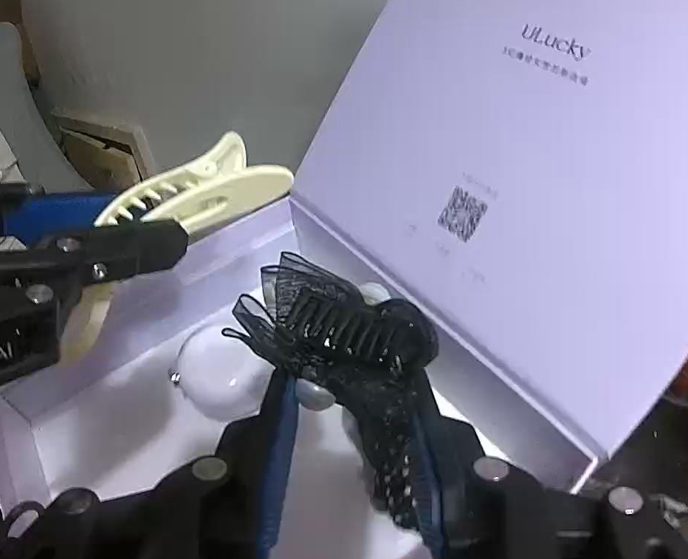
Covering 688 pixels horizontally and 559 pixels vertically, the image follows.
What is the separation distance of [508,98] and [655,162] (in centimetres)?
7.2

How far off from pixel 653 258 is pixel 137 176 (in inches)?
32.88

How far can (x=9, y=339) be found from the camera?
3.13 inches

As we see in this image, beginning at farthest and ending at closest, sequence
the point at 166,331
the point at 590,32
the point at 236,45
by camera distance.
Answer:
the point at 236,45 → the point at 166,331 → the point at 590,32

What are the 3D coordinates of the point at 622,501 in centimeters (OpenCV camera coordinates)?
(5.0, 4.1, 6.4)

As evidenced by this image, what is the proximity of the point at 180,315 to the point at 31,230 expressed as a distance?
0.142 metres

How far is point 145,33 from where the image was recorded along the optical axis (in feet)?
1.767

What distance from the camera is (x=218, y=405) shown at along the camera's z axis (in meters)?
0.218

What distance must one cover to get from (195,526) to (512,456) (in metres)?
0.183

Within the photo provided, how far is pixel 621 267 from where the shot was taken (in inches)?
5.83

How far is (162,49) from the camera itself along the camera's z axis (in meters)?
0.544

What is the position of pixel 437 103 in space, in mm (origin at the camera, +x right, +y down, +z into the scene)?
(46, -85, 207)

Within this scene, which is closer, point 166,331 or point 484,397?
point 484,397

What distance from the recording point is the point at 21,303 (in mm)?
83

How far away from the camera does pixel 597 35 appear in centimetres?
15.2

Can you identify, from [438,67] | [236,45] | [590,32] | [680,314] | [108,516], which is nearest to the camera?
[108,516]

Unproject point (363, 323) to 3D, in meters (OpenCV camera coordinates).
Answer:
(0.005, 0.012, 0.120)

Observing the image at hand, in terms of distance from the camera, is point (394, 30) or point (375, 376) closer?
point (375, 376)

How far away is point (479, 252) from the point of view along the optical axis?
0.622 ft

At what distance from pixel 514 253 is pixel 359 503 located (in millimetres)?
136

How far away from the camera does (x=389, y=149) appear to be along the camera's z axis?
225 mm

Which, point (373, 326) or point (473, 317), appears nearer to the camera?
point (373, 326)

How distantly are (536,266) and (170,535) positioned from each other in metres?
0.160
